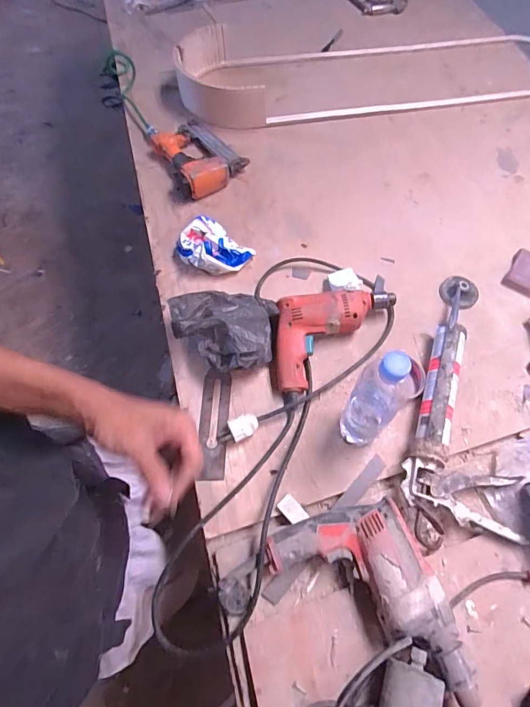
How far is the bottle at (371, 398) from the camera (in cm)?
55.0
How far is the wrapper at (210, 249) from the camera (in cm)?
78.4
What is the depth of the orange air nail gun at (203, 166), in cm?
91.7
